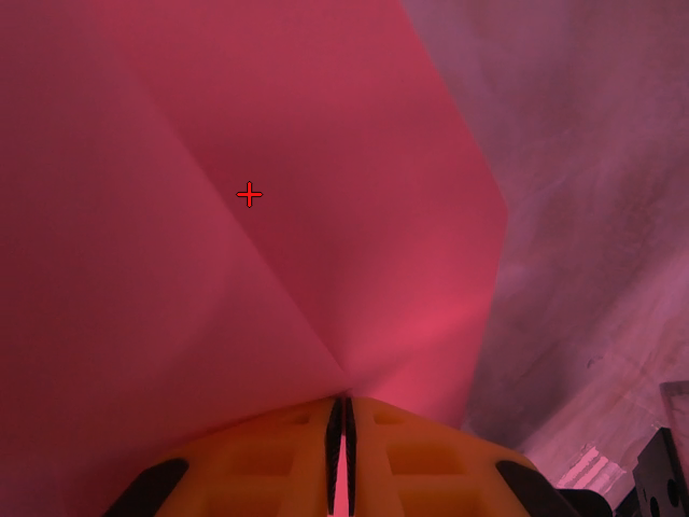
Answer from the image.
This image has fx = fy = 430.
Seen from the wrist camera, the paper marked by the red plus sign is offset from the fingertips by 0.014 metres left.
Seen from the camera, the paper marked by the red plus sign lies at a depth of 0.063 metres.
